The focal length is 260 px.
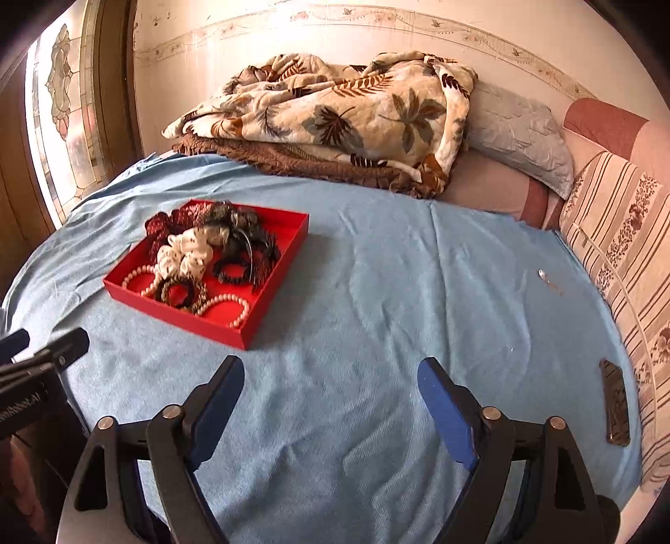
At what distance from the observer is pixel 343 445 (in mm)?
189

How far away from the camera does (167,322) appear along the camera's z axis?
0.855 ft

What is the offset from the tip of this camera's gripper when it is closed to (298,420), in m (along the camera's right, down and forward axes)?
(-0.029, 0.079, 0.073)

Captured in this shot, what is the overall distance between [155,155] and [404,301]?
907mm

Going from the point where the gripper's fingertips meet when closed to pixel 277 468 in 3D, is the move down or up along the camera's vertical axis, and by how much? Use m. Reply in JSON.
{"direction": "down", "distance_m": 0.109}

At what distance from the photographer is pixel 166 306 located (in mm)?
239

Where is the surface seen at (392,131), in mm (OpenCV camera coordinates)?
(137, -349, 481)

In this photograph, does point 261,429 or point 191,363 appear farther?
point 191,363

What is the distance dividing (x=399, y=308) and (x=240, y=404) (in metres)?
0.215

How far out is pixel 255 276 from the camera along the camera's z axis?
0.317 meters

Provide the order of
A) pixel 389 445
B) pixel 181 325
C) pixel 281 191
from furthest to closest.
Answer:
pixel 281 191 → pixel 181 325 → pixel 389 445

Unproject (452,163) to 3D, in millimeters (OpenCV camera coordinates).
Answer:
(280, -290, 494)

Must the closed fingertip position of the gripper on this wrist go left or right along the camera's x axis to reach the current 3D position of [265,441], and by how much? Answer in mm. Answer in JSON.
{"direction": "left", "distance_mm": 56}

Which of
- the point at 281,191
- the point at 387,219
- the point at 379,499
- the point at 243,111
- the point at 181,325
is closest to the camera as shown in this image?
the point at 379,499

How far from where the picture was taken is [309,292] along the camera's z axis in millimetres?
323

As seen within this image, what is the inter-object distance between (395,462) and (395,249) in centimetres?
31.4

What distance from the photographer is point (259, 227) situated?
13.84 inches

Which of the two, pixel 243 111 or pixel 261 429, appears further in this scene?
pixel 243 111

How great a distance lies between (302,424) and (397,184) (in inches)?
21.84

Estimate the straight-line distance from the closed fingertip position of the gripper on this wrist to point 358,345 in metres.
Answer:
0.146

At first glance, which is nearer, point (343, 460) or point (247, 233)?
point (343, 460)

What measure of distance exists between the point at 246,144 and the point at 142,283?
0.488 meters

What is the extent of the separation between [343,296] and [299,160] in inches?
16.63

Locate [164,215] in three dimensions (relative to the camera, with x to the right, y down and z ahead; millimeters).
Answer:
(-263, -117, 334)

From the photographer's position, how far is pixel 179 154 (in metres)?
0.628

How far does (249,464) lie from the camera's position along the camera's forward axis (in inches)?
6.63

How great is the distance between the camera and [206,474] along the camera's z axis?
15.6 centimetres
